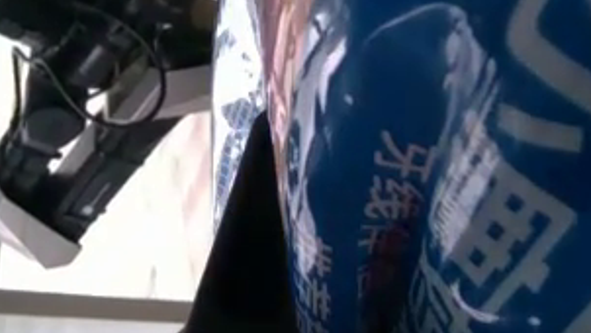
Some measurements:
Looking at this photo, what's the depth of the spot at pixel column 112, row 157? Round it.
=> It's about 65 cm away.
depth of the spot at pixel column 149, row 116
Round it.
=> Roughly 60 cm from the viewpoint.
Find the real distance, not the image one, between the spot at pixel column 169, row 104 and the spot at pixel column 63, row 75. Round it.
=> roughly 10 cm
